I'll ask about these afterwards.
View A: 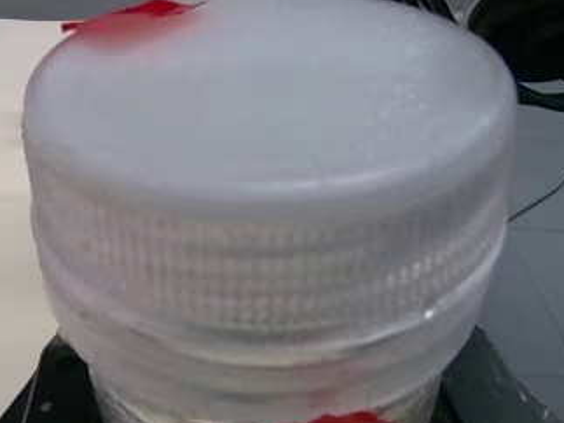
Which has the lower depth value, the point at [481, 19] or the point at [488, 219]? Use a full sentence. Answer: Between the point at [481, 19] and the point at [488, 219], the lens is nearest to the point at [488, 219].
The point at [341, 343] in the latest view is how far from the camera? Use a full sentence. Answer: The depth of the point at [341, 343] in the latest view is 0.054 metres.
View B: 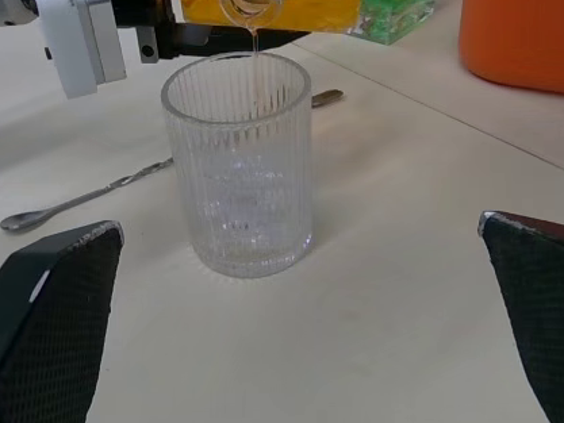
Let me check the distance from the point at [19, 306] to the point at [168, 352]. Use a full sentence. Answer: The actual distance between the point at [19, 306] and the point at [168, 352] is close to 0.181 metres.
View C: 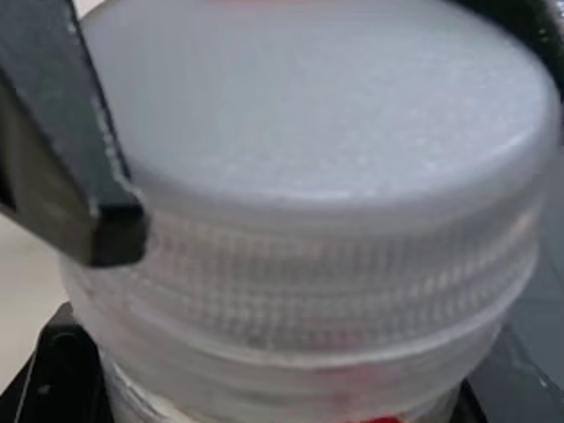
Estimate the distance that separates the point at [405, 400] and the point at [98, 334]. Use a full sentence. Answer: A string stretched from the point at [405, 400] to the point at [98, 334] would measure 0.024 metres.
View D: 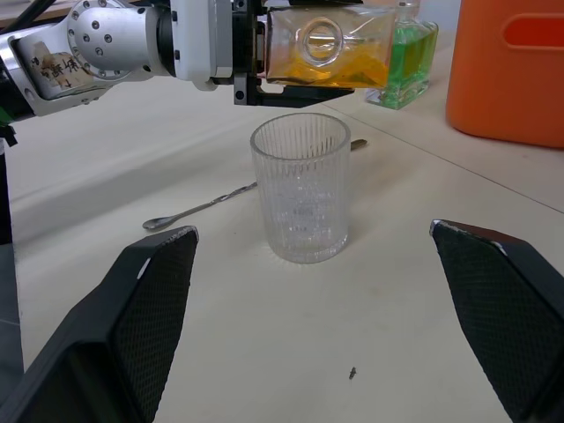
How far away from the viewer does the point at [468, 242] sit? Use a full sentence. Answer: By my estimate, the point at [468, 242] is 0.084 metres from the camera.
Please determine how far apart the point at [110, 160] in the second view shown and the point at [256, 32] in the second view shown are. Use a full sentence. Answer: A string stretched from the point at [110, 160] in the second view shown to the point at [256, 32] in the second view shown would measure 0.146 metres.
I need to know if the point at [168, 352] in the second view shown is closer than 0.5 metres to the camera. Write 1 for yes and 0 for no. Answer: 1
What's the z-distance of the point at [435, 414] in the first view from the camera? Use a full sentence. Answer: Looking through the camera, the point at [435, 414] in the first view is about 0.065 metres away.
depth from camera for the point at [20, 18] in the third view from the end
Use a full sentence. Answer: By my estimate, the point at [20, 18] in the third view from the end is 0.251 metres from the camera.
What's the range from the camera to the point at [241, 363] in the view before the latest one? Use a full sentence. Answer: The point at [241, 363] in the view before the latest one is at a depth of 0.050 metres.
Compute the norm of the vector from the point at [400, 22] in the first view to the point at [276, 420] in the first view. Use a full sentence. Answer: The direct distance between the point at [400, 22] in the first view and the point at [276, 420] in the first view works out to 0.040 metres.
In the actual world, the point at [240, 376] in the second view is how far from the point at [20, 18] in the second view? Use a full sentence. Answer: The actual distance between the point at [240, 376] in the second view and the point at [20, 18] in the second view is close to 0.201 metres.
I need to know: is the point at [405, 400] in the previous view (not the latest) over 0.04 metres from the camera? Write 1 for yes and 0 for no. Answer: 1
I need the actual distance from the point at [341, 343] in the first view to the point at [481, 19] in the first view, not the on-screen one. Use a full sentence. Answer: A straight line from the point at [341, 343] in the first view to the point at [481, 19] in the first view would be 0.262 metres long.
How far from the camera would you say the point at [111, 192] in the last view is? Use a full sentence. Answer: The range from the camera to the point at [111, 192] in the last view is 0.357 metres.
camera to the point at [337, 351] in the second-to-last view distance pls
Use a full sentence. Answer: The range from the camera to the point at [337, 351] in the second-to-last view is 0.050 metres.
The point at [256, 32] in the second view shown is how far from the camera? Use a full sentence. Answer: The point at [256, 32] in the second view shown sits 0.258 metres from the camera.
